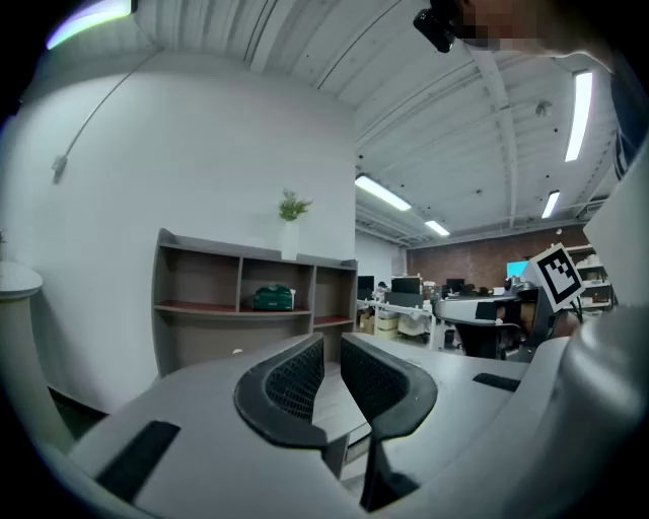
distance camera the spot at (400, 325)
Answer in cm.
about 308.0 centimeters

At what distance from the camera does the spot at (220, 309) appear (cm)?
about 48.3 centimeters

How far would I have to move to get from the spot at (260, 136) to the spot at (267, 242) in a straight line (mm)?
about 653 millimeters

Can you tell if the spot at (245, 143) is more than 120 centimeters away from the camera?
no

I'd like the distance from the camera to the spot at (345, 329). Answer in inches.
about 32.7 inches

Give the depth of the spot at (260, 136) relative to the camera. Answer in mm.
about 714 millimeters

